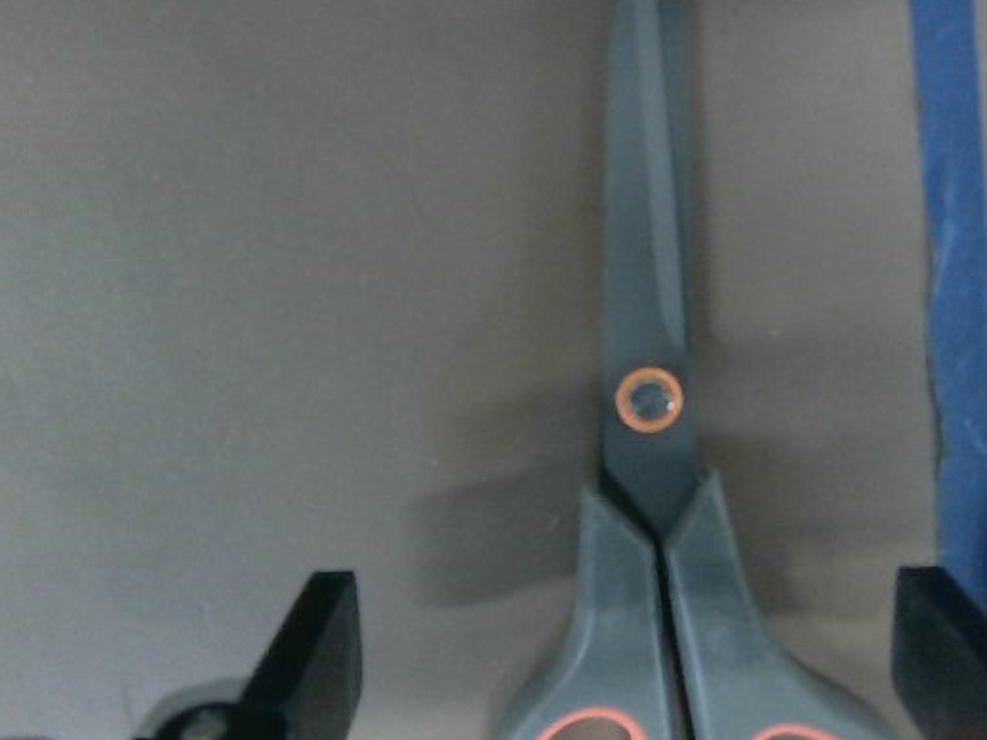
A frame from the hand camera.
(1) Which side of the fingers is the blade at <650, 466> on, and how far over?
Solution: 4 millimetres to the right
(2) Robot, how far up or down in your own frame do you need to shift to line up with the blade at <650, 466>?
A. 37 millimetres down B. 37 millimetres up
Solution: B
